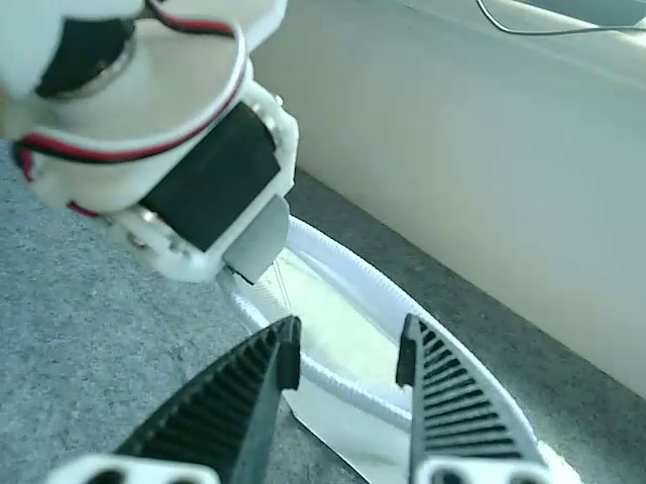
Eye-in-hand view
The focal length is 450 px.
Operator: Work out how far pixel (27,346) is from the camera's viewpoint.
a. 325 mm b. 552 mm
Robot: a
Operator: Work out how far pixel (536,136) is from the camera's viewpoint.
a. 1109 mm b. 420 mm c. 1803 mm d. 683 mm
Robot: b
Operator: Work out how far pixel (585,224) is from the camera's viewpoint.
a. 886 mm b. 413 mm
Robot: b
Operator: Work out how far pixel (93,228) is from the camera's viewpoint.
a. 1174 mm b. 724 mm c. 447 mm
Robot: c
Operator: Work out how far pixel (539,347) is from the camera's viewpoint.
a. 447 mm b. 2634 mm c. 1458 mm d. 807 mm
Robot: a
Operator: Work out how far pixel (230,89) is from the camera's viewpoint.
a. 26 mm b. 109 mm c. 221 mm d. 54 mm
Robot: b
